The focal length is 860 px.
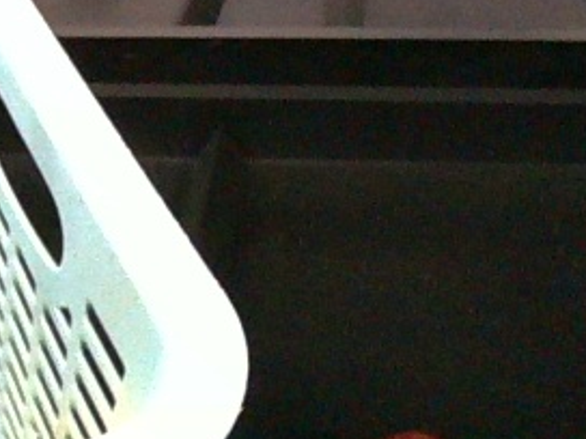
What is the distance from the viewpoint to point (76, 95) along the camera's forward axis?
0.245 meters

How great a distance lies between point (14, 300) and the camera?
0.294 metres

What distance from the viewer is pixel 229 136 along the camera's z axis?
0.764 meters

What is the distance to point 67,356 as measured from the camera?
26.0 cm

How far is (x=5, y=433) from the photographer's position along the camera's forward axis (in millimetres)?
346

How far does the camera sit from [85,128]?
23.5 cm

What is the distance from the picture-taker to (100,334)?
0.241 meters

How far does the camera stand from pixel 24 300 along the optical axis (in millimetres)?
286

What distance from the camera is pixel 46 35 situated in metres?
0.267
